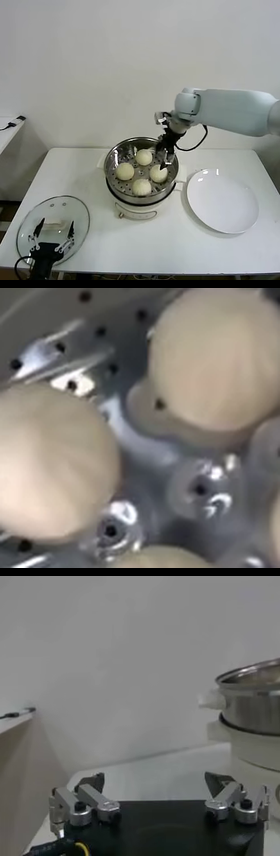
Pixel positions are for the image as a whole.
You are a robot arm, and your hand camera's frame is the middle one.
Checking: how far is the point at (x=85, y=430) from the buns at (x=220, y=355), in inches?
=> My estimate is 2.8 in.
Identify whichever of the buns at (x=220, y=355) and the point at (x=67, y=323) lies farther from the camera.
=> The point at (x=67, y=323) lies farther out.
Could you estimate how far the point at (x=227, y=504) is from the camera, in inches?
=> I'd estimate 11.9 in.
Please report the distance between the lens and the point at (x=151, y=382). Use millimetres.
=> Maybe 321 mm.
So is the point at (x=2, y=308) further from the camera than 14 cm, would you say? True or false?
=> true
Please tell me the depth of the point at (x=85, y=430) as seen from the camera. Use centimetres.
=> Roughly 27.2 cm from the viewpoint.
